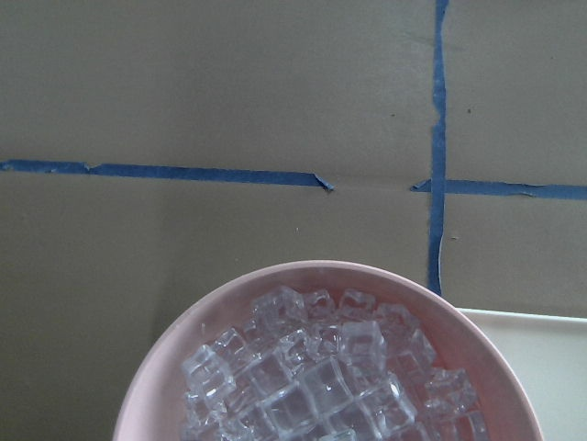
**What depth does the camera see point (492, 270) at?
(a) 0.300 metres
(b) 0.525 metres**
a

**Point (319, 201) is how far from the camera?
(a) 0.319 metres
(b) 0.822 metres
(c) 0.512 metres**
a

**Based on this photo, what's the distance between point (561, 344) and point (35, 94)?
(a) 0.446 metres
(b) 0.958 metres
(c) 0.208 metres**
a

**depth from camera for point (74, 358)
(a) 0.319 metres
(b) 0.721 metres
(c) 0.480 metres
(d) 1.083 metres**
a

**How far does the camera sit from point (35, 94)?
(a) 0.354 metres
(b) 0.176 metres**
a

